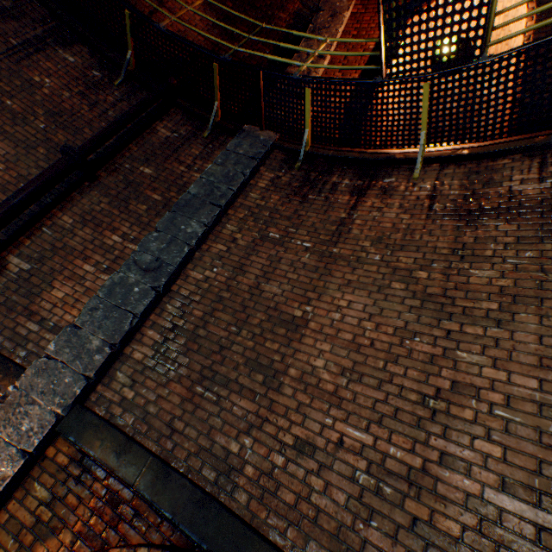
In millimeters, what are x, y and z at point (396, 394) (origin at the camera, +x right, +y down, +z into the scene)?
(1037, 1022, 2379)

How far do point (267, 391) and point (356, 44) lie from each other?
6992 millimetres

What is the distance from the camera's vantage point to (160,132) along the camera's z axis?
4.98 meters

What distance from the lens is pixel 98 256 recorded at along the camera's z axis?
3828mm

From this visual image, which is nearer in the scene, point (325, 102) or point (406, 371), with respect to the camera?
point (406, 371)

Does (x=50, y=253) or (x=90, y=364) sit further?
(x=50, y=253)

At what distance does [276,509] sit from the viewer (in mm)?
2186

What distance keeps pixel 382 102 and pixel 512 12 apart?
3490 mm

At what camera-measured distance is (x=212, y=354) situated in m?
3.11

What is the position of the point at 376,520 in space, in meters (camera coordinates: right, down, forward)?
(0.71, 1.72, 1.95)

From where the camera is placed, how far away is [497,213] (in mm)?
3072

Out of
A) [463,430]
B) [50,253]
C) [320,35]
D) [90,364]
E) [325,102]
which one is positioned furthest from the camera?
[320,35]

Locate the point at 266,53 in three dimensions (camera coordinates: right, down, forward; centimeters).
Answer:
(-20, -488, 605)

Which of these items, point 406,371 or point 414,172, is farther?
point 414,172

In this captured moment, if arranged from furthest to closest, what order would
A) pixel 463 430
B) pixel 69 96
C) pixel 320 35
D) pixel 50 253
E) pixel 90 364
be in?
pixel 320 35 > pixel 69 96 > pixel 50 253 > pixel 90 364 > pixel 463 430

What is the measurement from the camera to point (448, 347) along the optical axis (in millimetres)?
2447

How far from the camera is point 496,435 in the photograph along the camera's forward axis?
6.40 ft

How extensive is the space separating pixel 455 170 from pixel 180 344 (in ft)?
13.9

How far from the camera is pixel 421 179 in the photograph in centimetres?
390

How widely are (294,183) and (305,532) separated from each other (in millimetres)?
4239

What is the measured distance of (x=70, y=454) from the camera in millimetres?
2717

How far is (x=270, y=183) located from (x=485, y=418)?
13.1 feet

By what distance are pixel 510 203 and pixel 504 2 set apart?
4.58m
